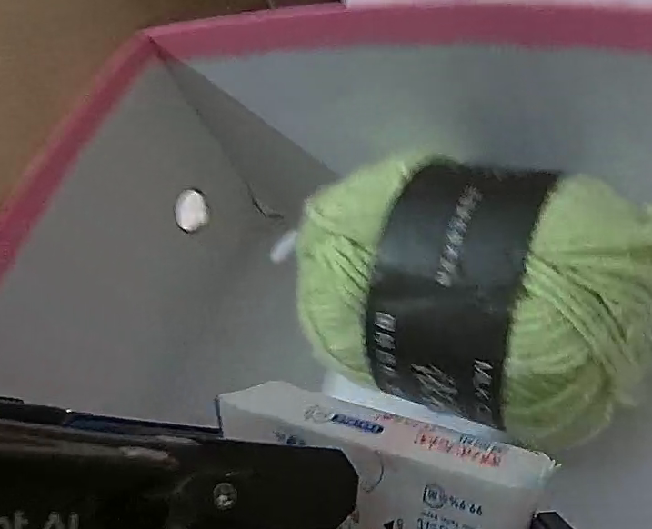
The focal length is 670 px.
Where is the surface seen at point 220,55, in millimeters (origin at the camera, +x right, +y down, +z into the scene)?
(-38, -74, 231)

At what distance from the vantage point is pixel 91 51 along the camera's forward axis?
29.4 centimetres

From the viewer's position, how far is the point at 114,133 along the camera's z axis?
23.6 centimetres

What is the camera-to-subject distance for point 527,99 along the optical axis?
0.623 feet

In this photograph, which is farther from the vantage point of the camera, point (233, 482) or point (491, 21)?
point (491, 21)

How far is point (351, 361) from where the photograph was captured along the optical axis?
0.199 metres

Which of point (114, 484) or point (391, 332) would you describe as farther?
point (391, 332)

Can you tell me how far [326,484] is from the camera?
11.7 centimetres

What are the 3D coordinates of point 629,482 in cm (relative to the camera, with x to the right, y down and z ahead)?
(9.3, 6.5, 18.4)

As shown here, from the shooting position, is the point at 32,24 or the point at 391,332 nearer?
the point at 391,332

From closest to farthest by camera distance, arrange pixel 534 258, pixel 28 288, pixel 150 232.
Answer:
1. pixel 534 258
2. pixel 28 288
3. pixel 150 232

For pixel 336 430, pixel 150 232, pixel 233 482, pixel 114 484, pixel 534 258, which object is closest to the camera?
pixel 114 484

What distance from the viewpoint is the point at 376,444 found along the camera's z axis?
134mm

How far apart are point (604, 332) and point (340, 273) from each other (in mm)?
74

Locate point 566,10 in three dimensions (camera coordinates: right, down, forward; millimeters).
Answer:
(59, -68, 158)

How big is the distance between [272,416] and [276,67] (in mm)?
133

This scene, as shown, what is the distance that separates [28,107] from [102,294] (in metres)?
0.152

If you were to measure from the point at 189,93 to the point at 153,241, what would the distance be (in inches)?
2.34

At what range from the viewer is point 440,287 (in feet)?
0.576

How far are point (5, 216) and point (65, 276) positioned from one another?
0.108 ft

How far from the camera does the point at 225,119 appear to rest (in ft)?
0.869

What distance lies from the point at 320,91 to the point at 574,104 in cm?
8.6

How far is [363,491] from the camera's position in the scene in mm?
131
